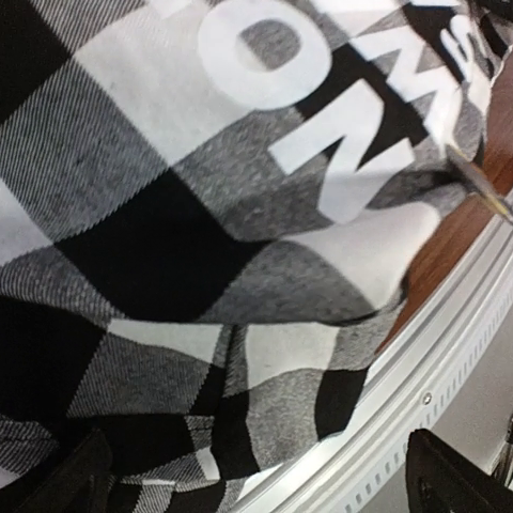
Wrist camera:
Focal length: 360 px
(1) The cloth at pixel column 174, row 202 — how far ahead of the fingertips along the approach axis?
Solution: Moving straight along its axis, the tool tip reaches the level of the cloth at pixel column 174, row 202 after 2.5 centimetres.
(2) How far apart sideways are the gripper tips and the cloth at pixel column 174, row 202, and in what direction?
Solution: The side offset from the fingertips to the cloth at pixel column 174, row 202 works out to 2.1 centimetres left.
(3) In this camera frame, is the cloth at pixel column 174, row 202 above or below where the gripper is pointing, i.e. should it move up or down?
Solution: In the wrist camera frame, the gripper points at the cloth at pixel column 174, row 202 by going up.
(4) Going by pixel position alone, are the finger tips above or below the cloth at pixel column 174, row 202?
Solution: The finger tips appear below the cloth at pixel column 174, row 202 in the 2D image.
